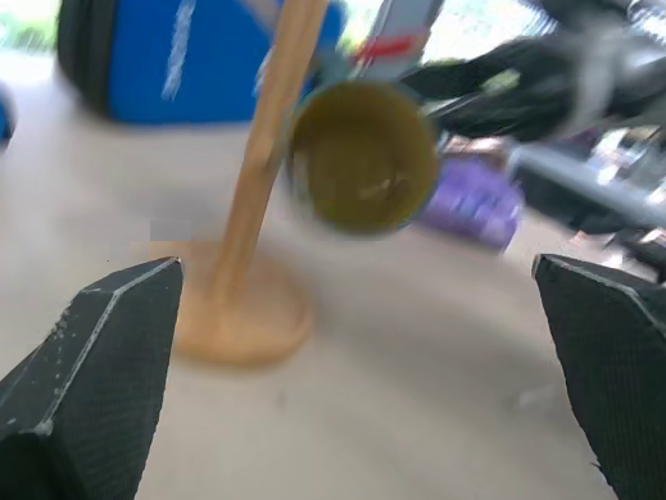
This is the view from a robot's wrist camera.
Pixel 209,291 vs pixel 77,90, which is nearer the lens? Pixel 209,291.
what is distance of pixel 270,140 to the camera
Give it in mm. 245mm.
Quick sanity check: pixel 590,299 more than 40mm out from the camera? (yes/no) Yes.
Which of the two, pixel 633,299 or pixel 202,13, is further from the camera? Pixel 202,13.
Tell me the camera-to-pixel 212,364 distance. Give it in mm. 268mm.
